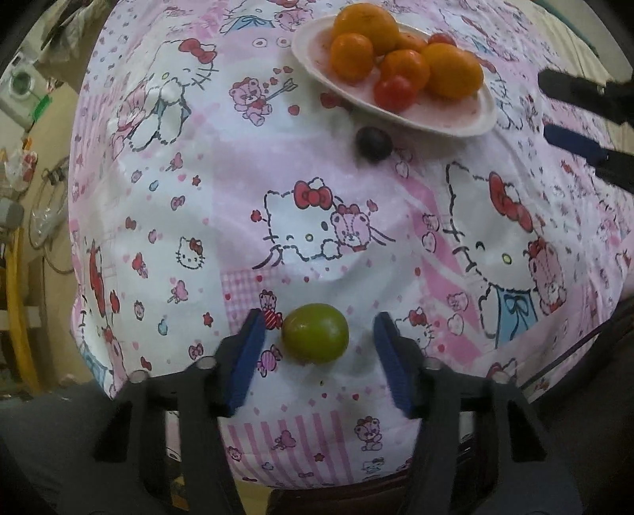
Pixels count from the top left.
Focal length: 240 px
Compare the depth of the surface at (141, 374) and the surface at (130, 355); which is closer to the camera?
surface at (141, 374)
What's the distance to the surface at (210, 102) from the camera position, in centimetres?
13.6
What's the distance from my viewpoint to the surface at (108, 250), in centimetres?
11.2
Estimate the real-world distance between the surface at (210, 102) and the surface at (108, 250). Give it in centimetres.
12.1
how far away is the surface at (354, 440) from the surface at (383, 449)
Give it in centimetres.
2.1
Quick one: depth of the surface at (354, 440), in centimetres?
10.7
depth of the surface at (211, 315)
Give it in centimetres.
11.3
